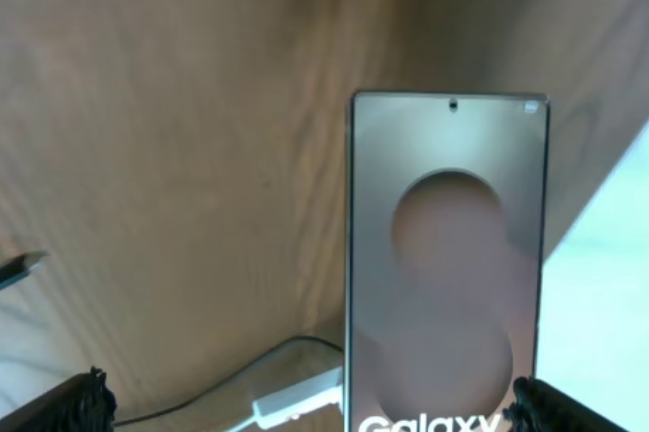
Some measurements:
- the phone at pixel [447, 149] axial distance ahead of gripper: 9.2 cm
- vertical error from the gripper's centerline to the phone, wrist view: 2.9 cm up
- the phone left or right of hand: Right
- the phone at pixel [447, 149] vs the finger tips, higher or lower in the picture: Higher
